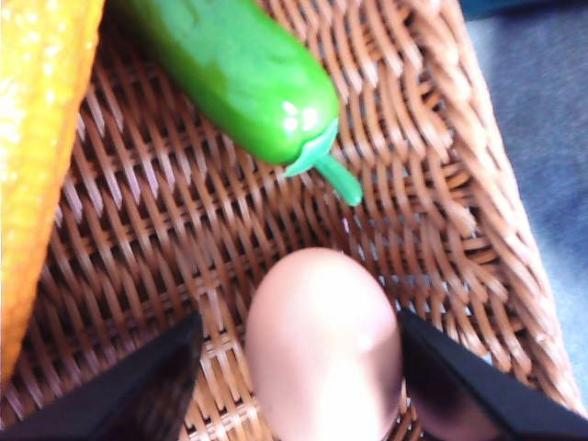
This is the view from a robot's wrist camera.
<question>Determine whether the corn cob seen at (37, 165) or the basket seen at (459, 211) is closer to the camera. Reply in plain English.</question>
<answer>Between the corn cob seen at (37, 165) and the basket seen at (459, 211), the lens is nearest to the corn cob.</answer>
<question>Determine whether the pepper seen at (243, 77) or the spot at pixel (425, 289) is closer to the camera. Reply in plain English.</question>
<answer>Between the pepper seen at (243, 77) and the spot at pixel (425, 289), the lens is nearest to the pepper seen at (243, 77).</answer>
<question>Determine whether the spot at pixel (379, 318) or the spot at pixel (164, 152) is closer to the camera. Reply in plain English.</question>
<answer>Between the spot at pixel (379, 318) and the spot at pixel (164, 152), the lens is nearest to the spot at pixel (379, 318).</answer>
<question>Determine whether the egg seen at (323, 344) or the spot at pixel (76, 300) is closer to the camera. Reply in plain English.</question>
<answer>Between the egg seen at (323, 344) and the spot at pixel (76, 300), the lens is nearest to the egg seen at (323, 344).</answer>
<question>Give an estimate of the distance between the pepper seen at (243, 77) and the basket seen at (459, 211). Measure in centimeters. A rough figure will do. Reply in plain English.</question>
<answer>As the crow flies, the pepper seen at (243, 77) to the basket seen at (459, 211) is 7 cm.</answer>
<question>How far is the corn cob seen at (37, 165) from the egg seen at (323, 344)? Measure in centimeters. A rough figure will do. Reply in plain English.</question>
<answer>distance from the corn cob seen at (37, 165) to the egg seen at (323, 344) is roughly 7 cm</answer>
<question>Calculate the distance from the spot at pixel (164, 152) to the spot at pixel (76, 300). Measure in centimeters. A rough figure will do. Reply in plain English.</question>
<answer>The spot at pixel (76, 300) lies at a distance from the spot at pixel (164, 152) of about 5 cm.</answer>
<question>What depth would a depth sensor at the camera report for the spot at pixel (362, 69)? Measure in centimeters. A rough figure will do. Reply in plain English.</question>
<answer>From the lens, the spot at pixel (362, 69) is about 12 cm away.</answer>
